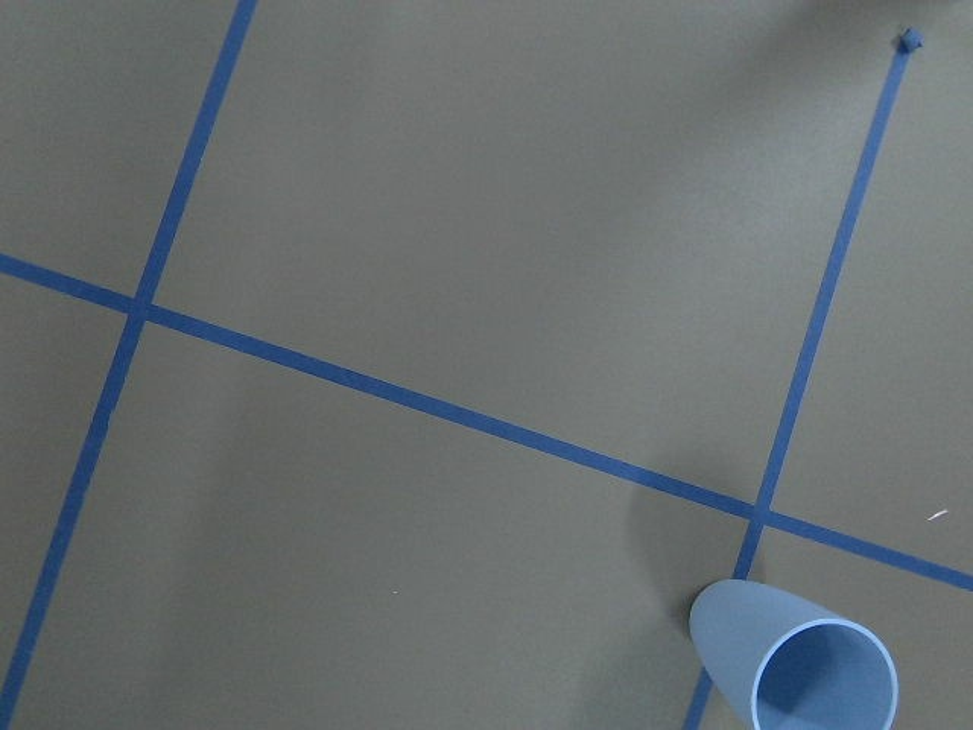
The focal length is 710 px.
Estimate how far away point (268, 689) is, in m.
0.423
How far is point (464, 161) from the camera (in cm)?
43.1
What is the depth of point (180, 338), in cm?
41.5
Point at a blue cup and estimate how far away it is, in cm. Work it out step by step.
Pixel: (792, 665)
Opposite edges: (700, 654), (888, 654)
Size in the image = 888 − 700 = 188 px
Actual size ≈ 10.0 cm
Depth = focal length × actual size / size in the image = 710 × 10.0 / 188 = 37.8 cm
